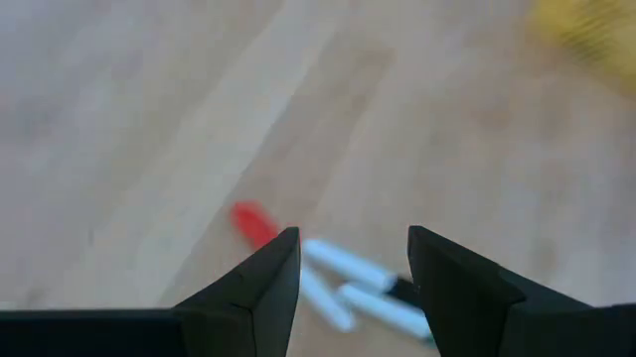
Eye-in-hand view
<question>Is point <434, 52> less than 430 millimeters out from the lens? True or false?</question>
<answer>True</answer>
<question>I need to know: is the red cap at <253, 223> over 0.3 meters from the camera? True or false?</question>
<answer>False</answer>
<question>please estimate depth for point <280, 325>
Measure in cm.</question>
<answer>8</answer>
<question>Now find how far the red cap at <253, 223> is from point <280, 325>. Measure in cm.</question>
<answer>11</answer>
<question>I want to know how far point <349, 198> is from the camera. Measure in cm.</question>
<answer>20</answer>
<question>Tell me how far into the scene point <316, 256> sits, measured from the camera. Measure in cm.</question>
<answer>18</answer>
